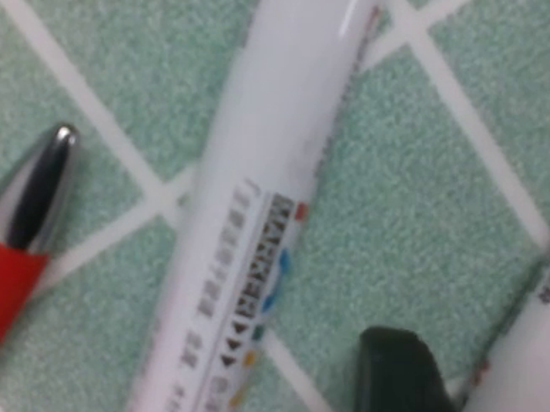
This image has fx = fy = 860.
<question>how far is it the spot at (385, 296) to the all-white marker seen at (269, 206)</question>
<answer>2.3 cm.</answer>
<question>how far is it the spot at (368, 6) to the spot at (297, 408)</question>
<answer>5.6 cm.</answer>
<question>how far is it the spot at (292, 358) to the spot at (286, 26)</question>
<answer>4.6 cm.</answer>
<question>how far is it the spot at (290, 83) to the spot at (529, 388)</question>
<answer>4.9 cm.</answer>
<question>What's the depth to the spot at (368, 6)?</question>
<answer>10.0 cm.</answer>
<question>depth from camera for the all-white marker seen at (269, 206)</question>
<answer>10.4 cm.</answer>
